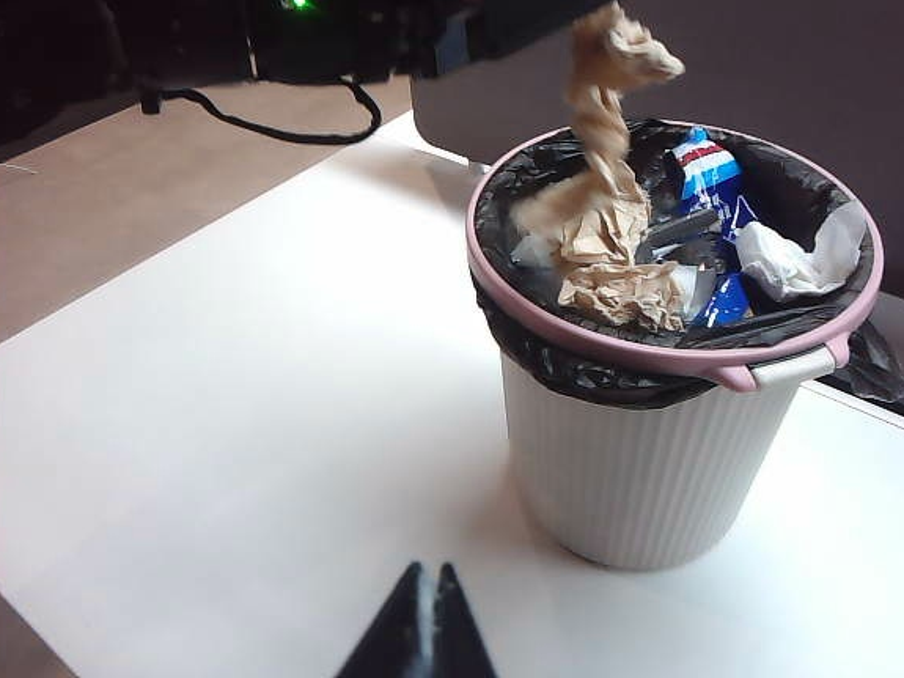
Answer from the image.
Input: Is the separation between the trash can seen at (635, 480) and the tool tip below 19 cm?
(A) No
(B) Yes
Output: A
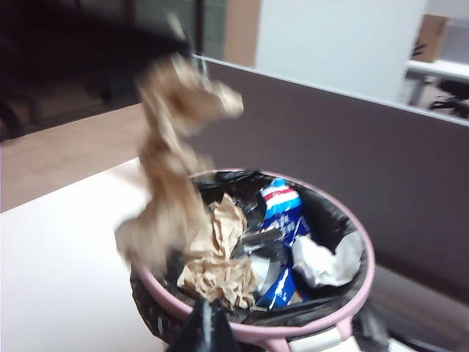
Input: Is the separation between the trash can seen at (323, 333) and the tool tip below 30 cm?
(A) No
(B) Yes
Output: B
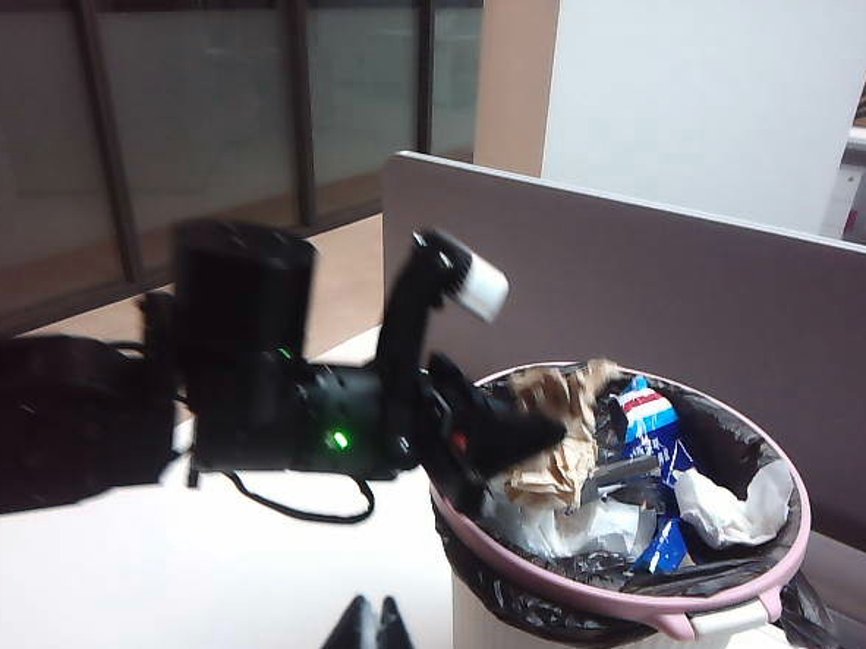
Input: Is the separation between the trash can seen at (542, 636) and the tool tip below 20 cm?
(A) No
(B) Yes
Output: A
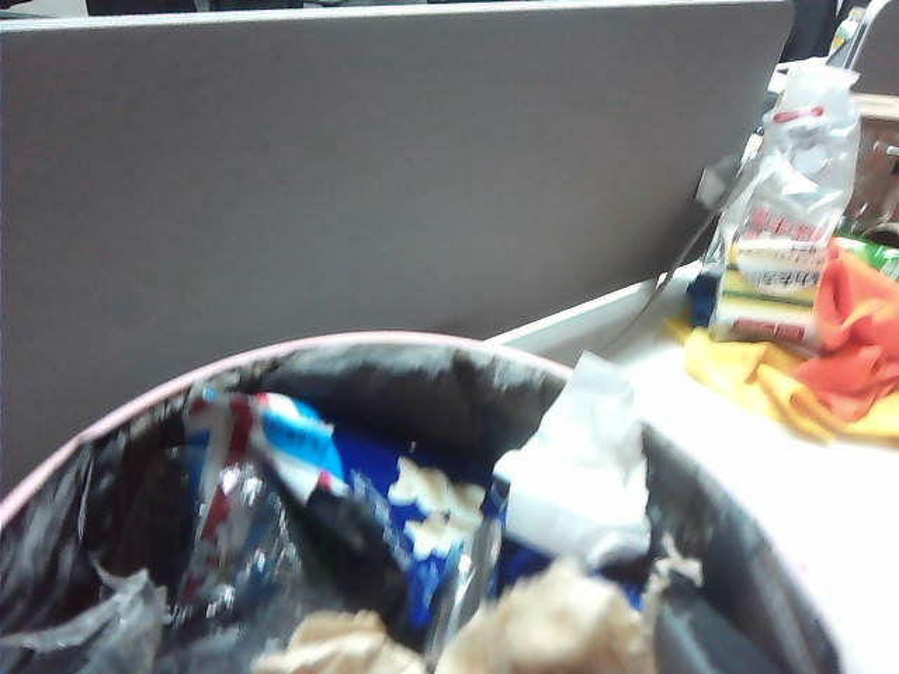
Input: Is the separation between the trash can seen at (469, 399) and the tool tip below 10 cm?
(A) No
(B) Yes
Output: A
